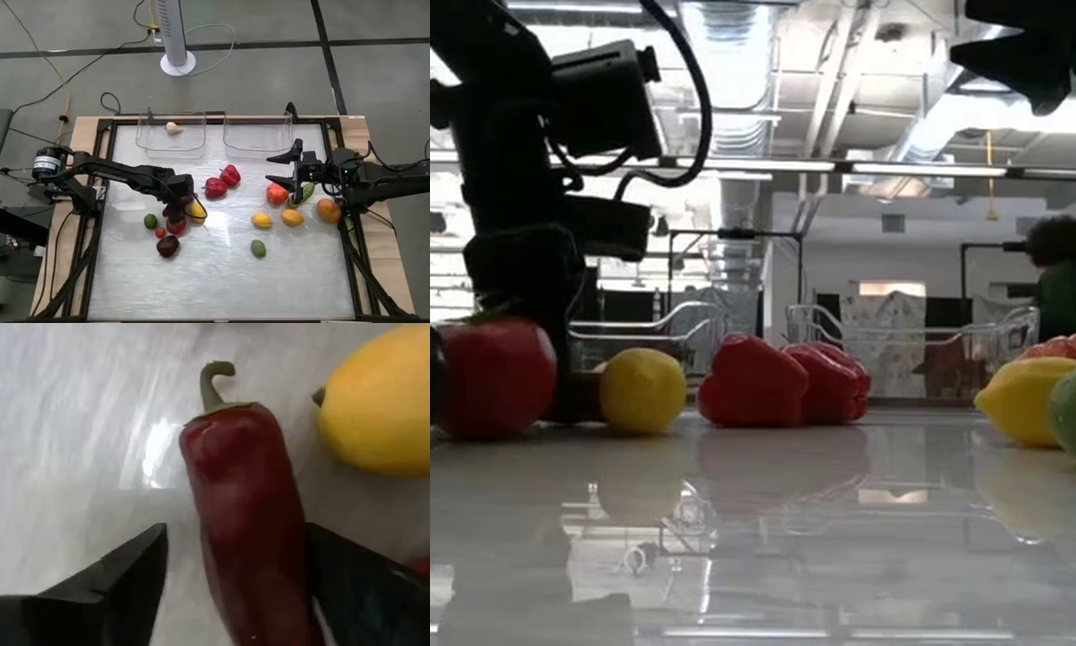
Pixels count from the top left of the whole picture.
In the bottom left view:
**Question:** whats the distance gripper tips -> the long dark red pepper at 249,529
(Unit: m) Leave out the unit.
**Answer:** 0.021

